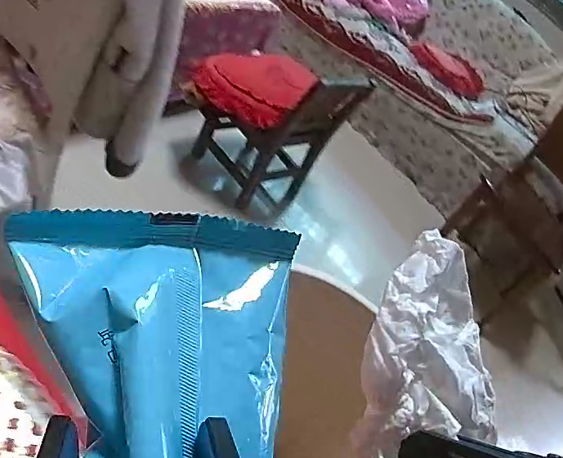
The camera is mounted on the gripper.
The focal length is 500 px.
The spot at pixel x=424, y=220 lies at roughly 7 ft from the camera.
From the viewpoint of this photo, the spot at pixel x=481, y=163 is 7 ft away.
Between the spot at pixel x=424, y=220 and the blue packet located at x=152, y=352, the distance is 7 ft.
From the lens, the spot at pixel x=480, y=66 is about 8 ft away.
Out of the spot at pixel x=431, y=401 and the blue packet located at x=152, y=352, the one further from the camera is the spot at pixel x=431, y=401.
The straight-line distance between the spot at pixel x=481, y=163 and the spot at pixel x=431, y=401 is 7 ft.
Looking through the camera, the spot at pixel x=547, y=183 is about 6 ft away.
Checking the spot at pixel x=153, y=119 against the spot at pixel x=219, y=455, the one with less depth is the spot at pixel x=219, y=455.
